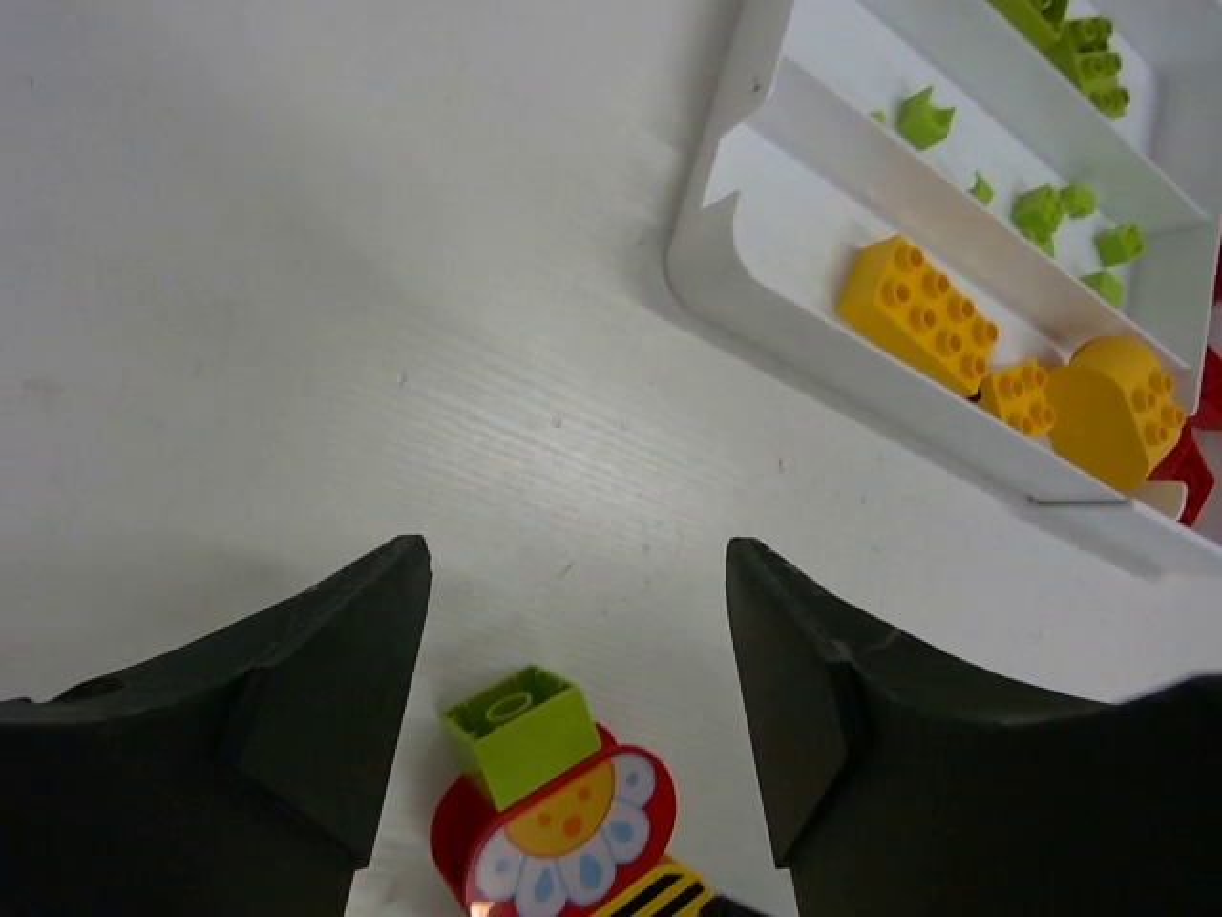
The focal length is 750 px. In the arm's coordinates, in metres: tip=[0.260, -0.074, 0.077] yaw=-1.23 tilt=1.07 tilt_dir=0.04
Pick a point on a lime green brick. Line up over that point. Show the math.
Lime green brick: pixel (524, 730)
Going straight down, the gripper lands at: (472, 549)
Gap right in the image ≈ 0.005 m
Gap up in the image ≈ -0.045 m
Image right, in the arm's axes = (cos(yaw), sin(yaw)) = (cos(-1.23), sin(-1.23)) = (0.334, -0.942)
Image up, in the arm's axes = (-sin(yaw), cos(yaw)) = (0.942, 0.334)
Move = gap right × image right + gap up × image up = 0.005 × (0.334, -0.942) + (-0.045) × (0.942, 0.334) = (-0.041, -0.020) m
New position = tip + move = (0.260, -0.074) + (-0.041, -0.020) = (0.219, -0.094) m
Length of the move = √((-0.041)² + (-0.020)²) = 0.046 m
Lined up already (within 0.02 m)? 0.046 ≥ 0.02, so no
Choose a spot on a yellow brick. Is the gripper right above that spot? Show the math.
Yellow brick: pixel (902, 304)
Going straight down, the gripper lands at: (472, 549)
Gap right in the image ≈ 0.149 m
Gap up in the image ≈ 0.086 m
Image right, in the arm's axes = (cos(yaw), sin(yaw)) = (cos(-1.23), sin(-1.23)) = (0.334, -0.942)
Image up, in the arm's axes = (-sin(yaw), cos(yaw)) = (0.942, 0.334)
Move = gap right × image right + gap up × image up = 0.149 × (0.334, -0.942) + 0.086 × (0.942, 0.334) = (0.131, -0.112) m
New position = tip + move = (0.260, -0.074) + (0.131, -0.112) = (0.391, -0.186) m
Length of the move = √(0.131² + (-0.112)²) = 0.172 m
Lined up (within 0.02 m)? 0.172 ≥ 0.02, so no
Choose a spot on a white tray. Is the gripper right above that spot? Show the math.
White tray: pixel (799, 180)
Going straight down, the gripper lands at: (472, 549)
Gap right in the image ≈ 0.122 m
Gap up in the image ≈ 0.136 m
Image right, in the arm's axes = (cos(yaw), sin(yaw)) = (cos(-1.23), sin(-1.23)) = (0.334, -0.942)
Image up, in the arm's axes = (-sin(yaw), cos(yaw)) = (0.942, 0.334)
Move = gap right × image right + gap up × image up = 0.122 × (0.334, -0.942) + 0.136 × (0.942, 0.334) = (0.169, -0.069) m
New position = tip + move = (0.260, -0.074) + (0.169, -0.069) = (0.429, -0.143) m
Length of the move = √(0.169² + (-0.069)²) = 0.183 m
Lined up (within 0.02 m)? 0.183 ≥ 0.02, so no
